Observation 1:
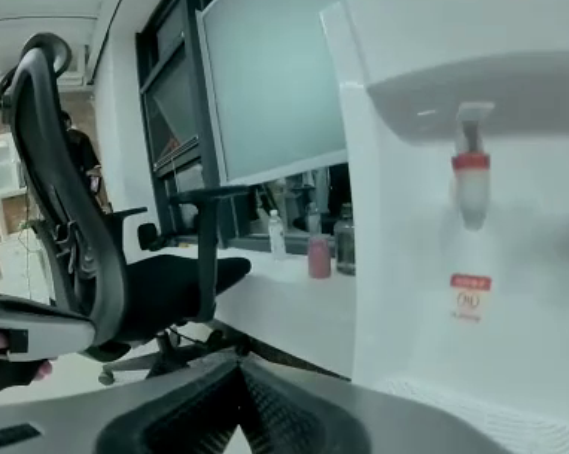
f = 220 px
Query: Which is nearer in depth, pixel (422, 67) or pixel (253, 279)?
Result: Pixel (422, 67) is nearer the lens.
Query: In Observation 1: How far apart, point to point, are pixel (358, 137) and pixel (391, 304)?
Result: Around 14.8 cm.
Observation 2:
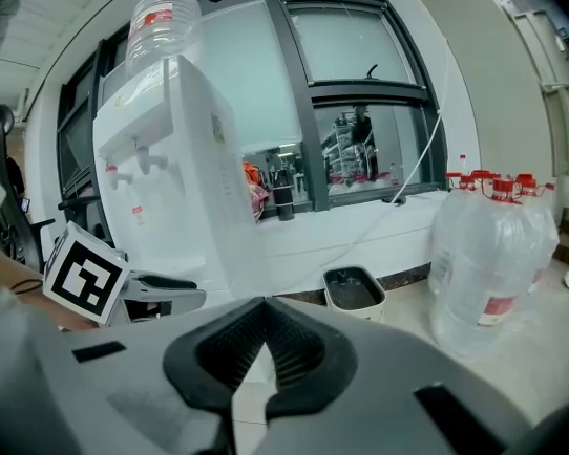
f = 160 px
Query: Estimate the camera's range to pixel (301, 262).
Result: About 62.2 cm from the camera.
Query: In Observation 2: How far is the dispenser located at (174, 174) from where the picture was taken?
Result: Around 23.2 cm.
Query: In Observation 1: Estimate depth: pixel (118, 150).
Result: The camera is 154.4 cm from pixel (118, 150).
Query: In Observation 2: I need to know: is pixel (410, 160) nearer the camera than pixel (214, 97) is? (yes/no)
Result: No
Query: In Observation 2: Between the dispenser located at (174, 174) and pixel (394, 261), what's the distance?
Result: Around 82.0 cm, point to point.
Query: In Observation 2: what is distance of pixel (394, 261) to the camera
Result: About 62.1 cm.
